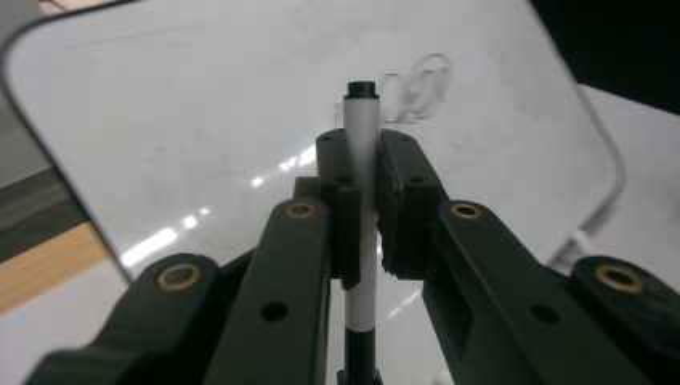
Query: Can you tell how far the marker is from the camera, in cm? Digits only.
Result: 10.6
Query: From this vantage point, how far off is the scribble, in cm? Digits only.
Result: 25.6
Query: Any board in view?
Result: yes
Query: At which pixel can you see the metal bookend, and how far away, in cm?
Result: no metal bookend in this image
